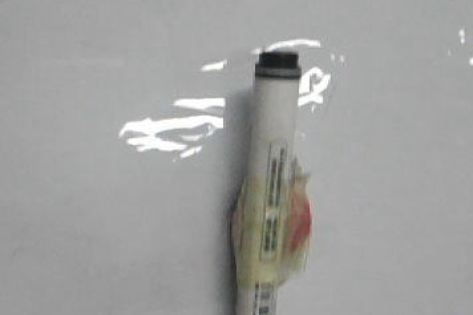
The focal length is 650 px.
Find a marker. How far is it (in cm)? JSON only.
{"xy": [262, 208], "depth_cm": 21.9}
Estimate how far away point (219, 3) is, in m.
0.223
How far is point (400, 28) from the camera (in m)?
0.236
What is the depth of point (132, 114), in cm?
22.8
